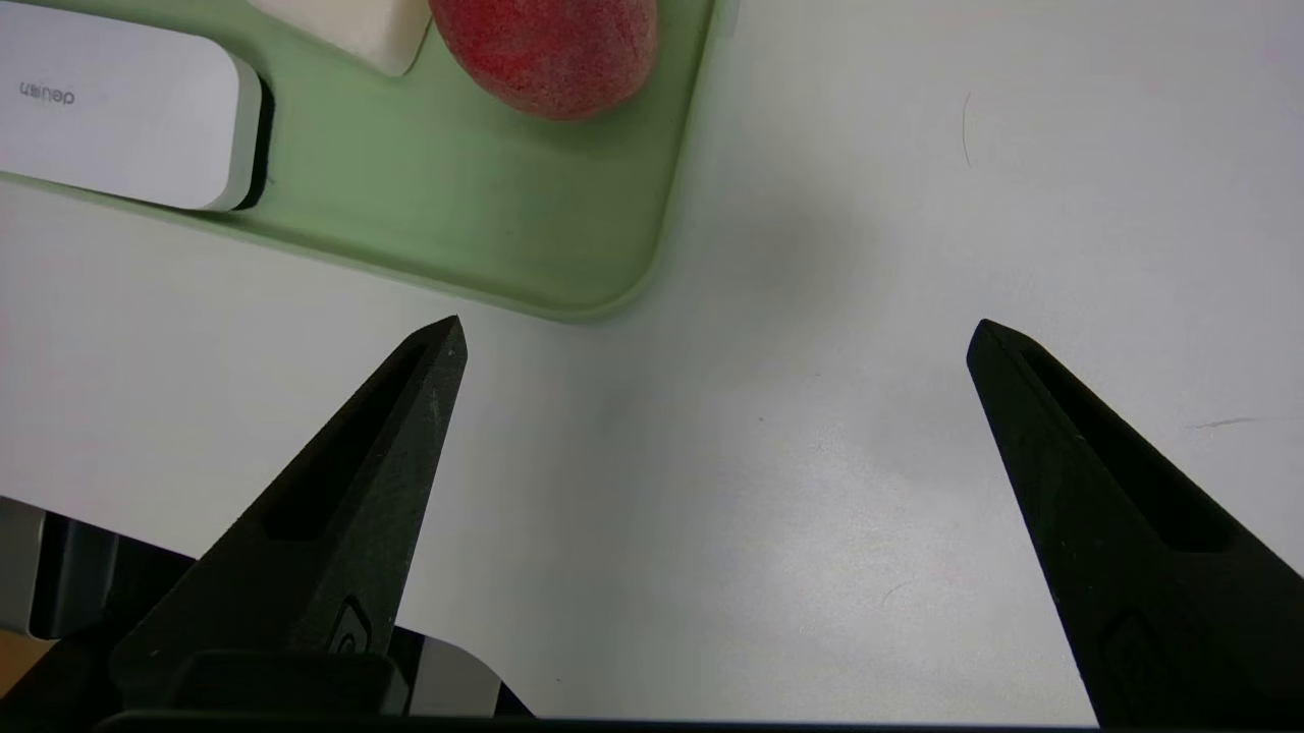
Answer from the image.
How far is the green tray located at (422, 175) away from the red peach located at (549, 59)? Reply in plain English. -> Measured point to point, the green tray located at (422, 175) and the red peach located at (549, 59) are 8.9cm apart.
